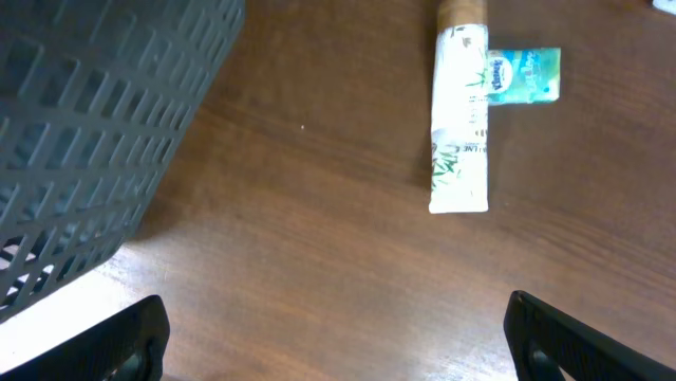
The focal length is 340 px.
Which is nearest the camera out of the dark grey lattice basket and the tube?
The dark grey lattice basket.

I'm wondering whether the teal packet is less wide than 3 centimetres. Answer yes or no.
no

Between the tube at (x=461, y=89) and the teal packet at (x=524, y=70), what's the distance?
Best guess: 7.1 centimetres.

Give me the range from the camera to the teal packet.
The camera is 34.0 centimetres from the teal packet.

